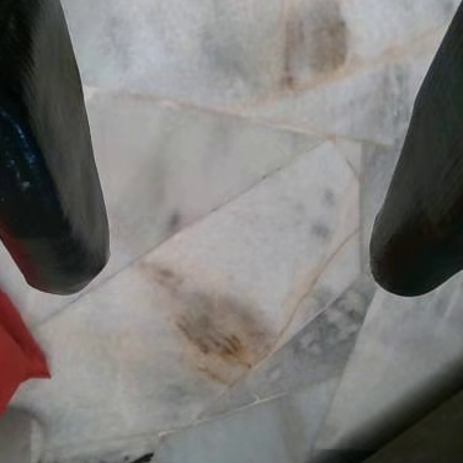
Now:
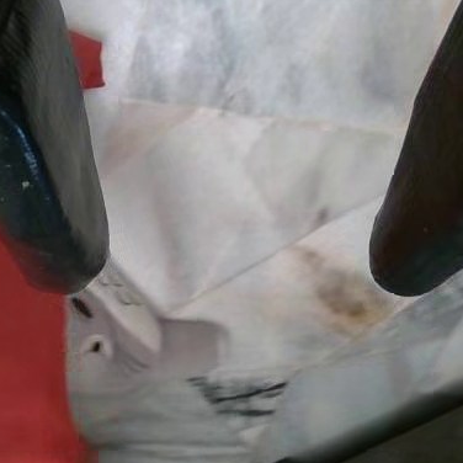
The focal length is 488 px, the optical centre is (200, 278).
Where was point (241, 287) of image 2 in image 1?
[77, 322]
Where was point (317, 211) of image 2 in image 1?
[166, 214]
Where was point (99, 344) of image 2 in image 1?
out of view
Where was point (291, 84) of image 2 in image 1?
[115, 43]
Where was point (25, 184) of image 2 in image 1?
on the gripper
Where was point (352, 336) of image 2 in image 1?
[229, 382]
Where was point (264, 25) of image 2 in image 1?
out of view
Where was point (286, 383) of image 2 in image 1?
[152, 454]
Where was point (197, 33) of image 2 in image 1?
out of view
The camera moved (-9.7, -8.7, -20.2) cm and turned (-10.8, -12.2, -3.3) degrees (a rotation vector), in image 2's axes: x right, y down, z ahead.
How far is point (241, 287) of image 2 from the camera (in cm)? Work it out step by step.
Same point in image 1: (77, 322)
Lens distortion: small
With the camera's turn undone = (77, 322) rotated by (10.8, 12.2, 3.3) degrees = (184, 225)
Parallax in y = 225 − 287 = -62 px
Pixels from centre = 225 − 278 = -53 px
Depth = (focal length × move down − pixels from centre × move ahead) / parallax = (488 × (-8.7) − (-53) × (-20.2)) / (-62) = (-4245.6 − 1070.6) / (-62) = -5316.2 / (-62) = 85.7 cm
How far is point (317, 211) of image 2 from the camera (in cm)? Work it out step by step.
Same point in image 1: (166, 214)
Lens distortion: small
With the camera's turn undone = (166, 214) rotated by (10.8, 12.2, 3.3) degrees = (278, 117)
Parallax in y = 117 − 211 = -94 px
Pixels from centre = 117 − 278 = -161 px
Depth = (focal length × move down − pixels from centre × move ahead) / parallax = (488 × (-8.7) − (-161) × (-20.2)) / (-94) = (-4245.6 − 3252.2) / (-94) = -7497.8 / (-94) = 79.8 cm
